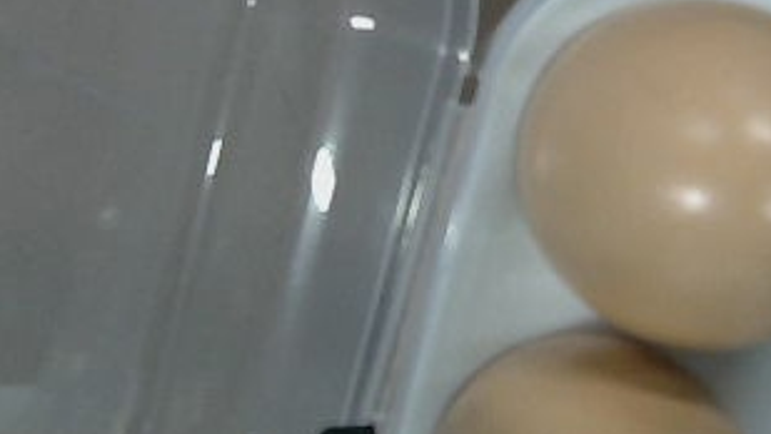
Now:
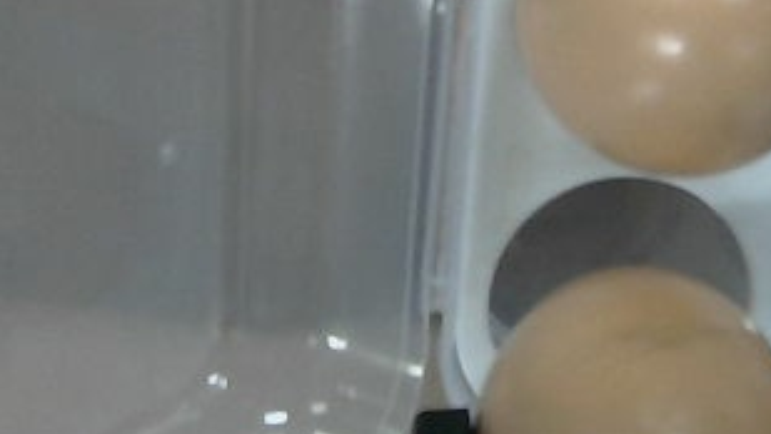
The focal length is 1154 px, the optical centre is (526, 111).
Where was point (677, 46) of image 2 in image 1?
moved
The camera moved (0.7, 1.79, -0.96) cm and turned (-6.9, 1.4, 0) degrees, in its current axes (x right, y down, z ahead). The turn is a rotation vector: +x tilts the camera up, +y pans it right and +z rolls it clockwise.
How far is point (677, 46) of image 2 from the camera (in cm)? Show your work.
Match in image 1: it moved, so can't triangulate
Depth ≈ 14.3 cm
